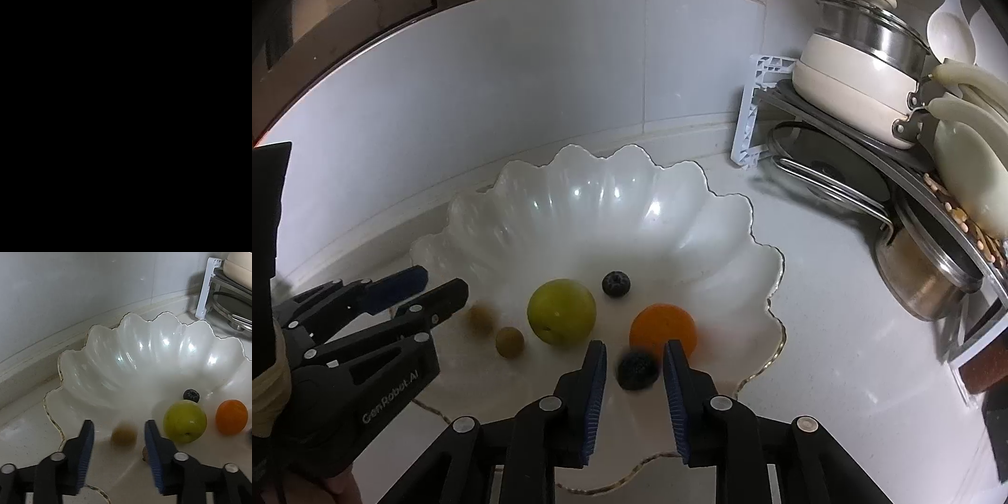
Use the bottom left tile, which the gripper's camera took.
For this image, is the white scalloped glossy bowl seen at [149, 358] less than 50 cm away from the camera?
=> Yes.
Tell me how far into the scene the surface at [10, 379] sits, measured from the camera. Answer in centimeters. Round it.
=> About 20 cm.
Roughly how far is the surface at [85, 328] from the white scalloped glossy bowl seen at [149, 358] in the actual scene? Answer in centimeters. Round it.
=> About 11 cm.
